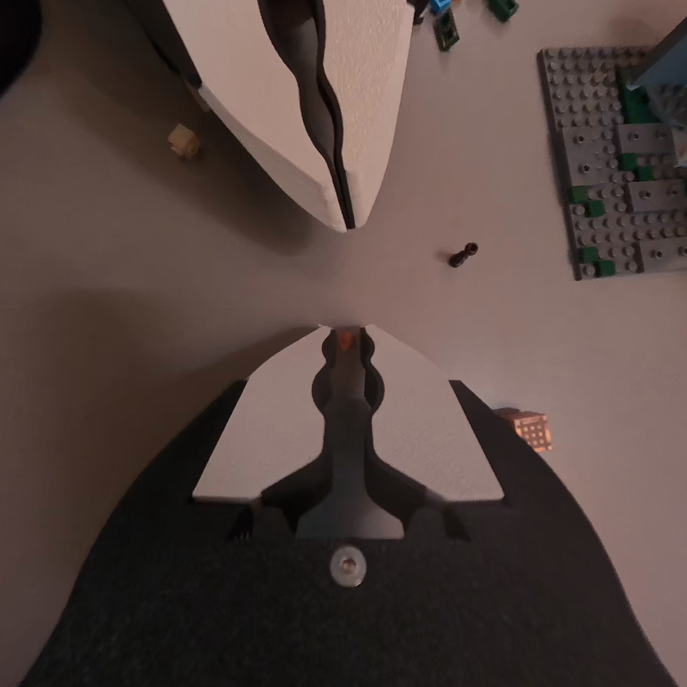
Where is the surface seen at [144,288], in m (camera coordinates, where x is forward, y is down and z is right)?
(0.143, -0.024, -0.091)

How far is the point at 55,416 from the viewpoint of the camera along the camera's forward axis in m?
0.13

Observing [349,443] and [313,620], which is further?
[349,443]

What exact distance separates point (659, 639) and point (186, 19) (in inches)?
12.11

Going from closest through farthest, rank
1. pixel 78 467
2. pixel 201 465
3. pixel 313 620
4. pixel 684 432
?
pixel 313 620
pixel 201 465
pixel 78 467
pixel 684 432

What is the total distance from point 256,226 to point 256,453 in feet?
0.38

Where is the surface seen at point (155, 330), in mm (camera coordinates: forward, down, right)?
(141, -5, -86)

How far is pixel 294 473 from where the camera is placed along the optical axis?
6.7cm

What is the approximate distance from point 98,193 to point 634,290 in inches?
10.73

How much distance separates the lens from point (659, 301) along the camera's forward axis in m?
0.16

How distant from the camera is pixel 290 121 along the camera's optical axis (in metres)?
0.09

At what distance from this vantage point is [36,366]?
13.5 cm

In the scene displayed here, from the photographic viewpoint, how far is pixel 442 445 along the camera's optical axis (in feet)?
0.24

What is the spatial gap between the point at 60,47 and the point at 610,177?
27.9 centimetres

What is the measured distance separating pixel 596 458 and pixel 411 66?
22.4 cm

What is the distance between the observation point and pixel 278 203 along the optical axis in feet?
0.50

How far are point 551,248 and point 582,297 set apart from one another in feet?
0.10

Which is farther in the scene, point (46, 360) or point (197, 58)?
point (46, 360)

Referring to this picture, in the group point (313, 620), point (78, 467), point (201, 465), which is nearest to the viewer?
point (313, 620)

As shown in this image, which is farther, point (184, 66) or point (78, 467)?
point (78, 467)

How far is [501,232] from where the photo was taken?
16.0 centimetres

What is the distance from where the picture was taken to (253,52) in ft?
0.27

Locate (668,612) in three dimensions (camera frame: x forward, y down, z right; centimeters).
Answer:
(14.9, 13.6, 16.3)
